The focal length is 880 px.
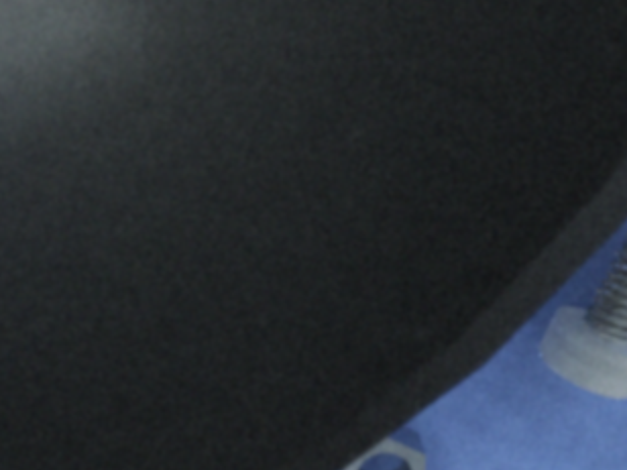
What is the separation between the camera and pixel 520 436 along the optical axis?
0.145m

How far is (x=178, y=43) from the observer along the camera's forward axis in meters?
0.106

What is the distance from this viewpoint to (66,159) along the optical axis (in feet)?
0.349

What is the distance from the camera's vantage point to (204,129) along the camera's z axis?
0.101 metres

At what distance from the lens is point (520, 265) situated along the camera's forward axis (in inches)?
2.47

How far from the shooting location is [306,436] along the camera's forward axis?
0.068 metres

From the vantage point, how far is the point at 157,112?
0.105m
